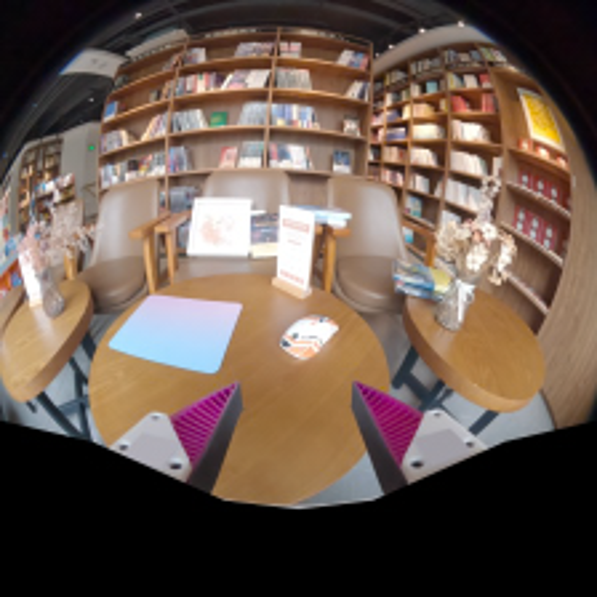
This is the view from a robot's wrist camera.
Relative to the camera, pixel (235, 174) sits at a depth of 1024 millimetres.
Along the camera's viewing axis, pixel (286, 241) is 553 millimetres out.
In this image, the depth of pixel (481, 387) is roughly 338 millimetres.
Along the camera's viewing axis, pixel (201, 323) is 451 millimetres out.
